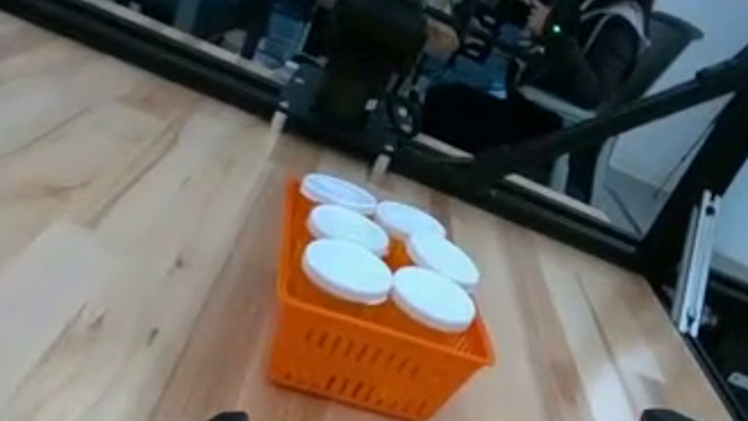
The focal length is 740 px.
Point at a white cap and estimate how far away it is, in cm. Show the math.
Pixel: (428, 296)
Opposite edges: (393, 280), (473, 320)
Size in pixels = sqrt((473 - 393)^2 + (320 - 280)^2) = 89 px
Real size: about 4.4 cm
Depth = focal length * real size / size in pixels = 740 * 4.4 / 89 = 36.6 cm
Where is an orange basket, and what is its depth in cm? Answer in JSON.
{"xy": [358, 356], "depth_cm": 35.6}
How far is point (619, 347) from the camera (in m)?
0.600
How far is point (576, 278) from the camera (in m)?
0.700
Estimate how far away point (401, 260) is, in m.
0.418
